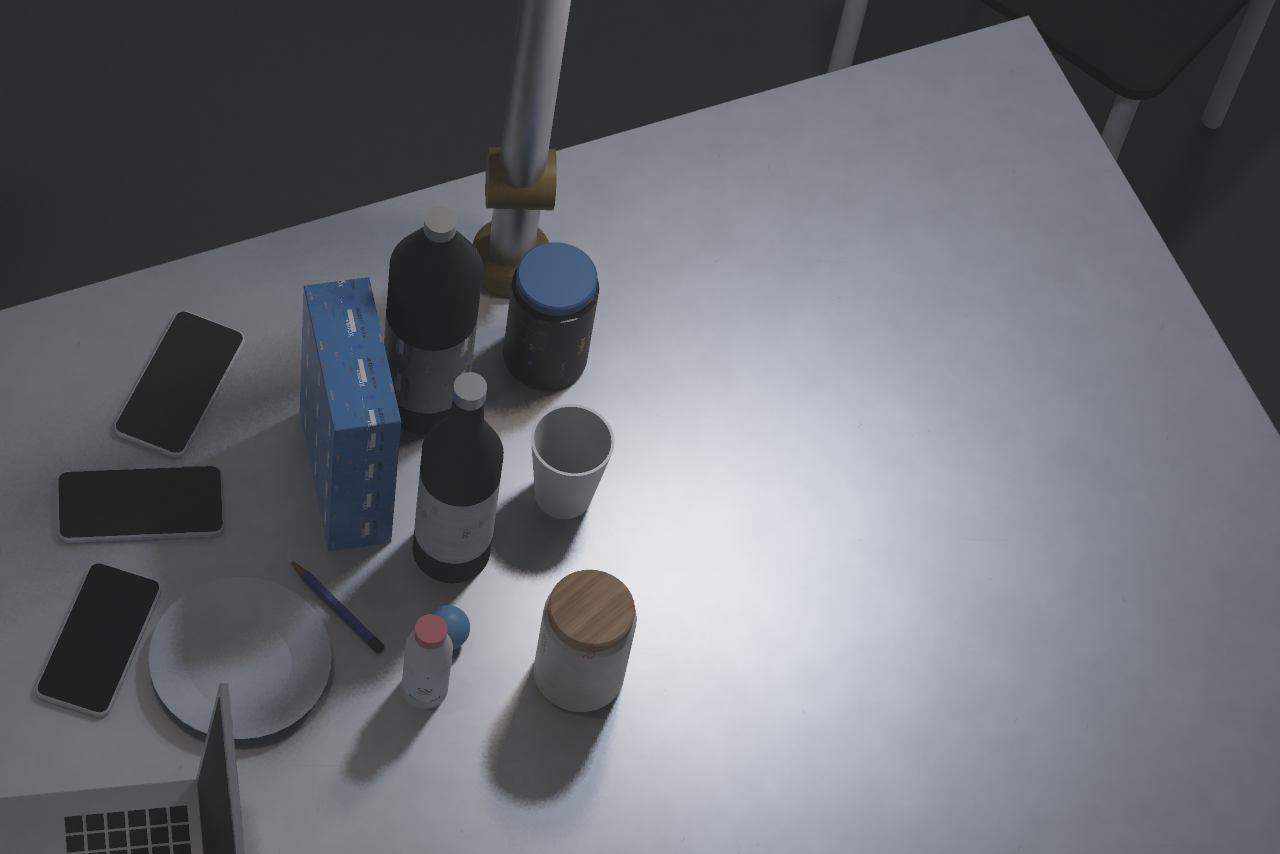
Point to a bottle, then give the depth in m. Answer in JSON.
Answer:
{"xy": [458, 488], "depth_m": 2.954}

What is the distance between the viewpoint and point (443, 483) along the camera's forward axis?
295.3 cm

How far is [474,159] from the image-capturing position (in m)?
4.20

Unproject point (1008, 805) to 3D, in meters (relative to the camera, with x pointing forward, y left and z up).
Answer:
(3.050, -0.350, -0.360)

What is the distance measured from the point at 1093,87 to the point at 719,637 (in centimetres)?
152.2

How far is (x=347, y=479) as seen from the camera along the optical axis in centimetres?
300.1

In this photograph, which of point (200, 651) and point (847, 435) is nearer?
point (200, 651)

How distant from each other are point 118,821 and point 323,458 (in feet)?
1.28

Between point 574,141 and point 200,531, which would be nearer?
point 200,531

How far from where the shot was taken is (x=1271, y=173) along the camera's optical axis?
432.4 cm

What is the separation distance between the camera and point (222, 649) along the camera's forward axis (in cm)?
304.2

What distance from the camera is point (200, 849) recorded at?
2.93m

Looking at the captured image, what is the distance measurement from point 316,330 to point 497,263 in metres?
0.34

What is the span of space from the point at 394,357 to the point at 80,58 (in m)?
1.29

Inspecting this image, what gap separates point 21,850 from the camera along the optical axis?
2.91 metres

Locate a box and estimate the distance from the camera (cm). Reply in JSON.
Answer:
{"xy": [349, 413], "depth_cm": 293.0}

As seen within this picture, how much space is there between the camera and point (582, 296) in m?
3.12

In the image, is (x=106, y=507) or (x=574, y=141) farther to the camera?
(x=574, y=141)

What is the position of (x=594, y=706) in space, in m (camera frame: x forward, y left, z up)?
(3.041, 0.043, -0.265)
